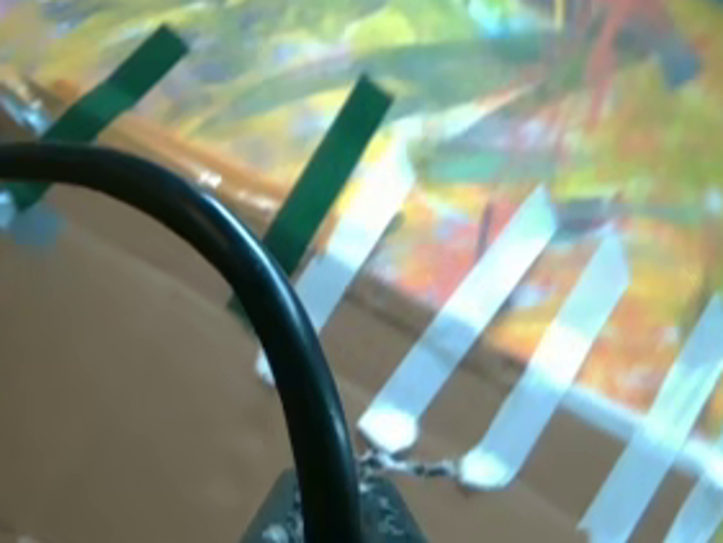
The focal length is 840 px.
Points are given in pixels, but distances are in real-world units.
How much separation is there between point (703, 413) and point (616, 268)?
0.17 meters

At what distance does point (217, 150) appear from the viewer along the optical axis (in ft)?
2.85

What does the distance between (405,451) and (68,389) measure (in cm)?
34.8

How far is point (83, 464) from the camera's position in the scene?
2.803ft

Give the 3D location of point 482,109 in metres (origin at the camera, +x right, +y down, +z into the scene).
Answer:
(0.127, -0.171, 0.873)

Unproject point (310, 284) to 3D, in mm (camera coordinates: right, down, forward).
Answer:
(-52, 12, 855)

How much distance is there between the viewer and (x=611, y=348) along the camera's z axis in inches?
33.87

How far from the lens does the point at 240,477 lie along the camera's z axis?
33.65 inches

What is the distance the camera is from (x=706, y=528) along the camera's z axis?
0.85 metres

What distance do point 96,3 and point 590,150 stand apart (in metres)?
0.55

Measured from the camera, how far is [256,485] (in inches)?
33.62

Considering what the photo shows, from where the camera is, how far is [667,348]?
862mm

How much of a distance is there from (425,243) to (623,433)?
0.27 meters

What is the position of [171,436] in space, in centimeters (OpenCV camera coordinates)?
(-19.3, 16.6, 85.7)

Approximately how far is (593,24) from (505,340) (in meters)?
0.35

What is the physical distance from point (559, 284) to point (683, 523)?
10.38 inches

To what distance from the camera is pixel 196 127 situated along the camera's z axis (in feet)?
2.86

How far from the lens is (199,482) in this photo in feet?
2.80
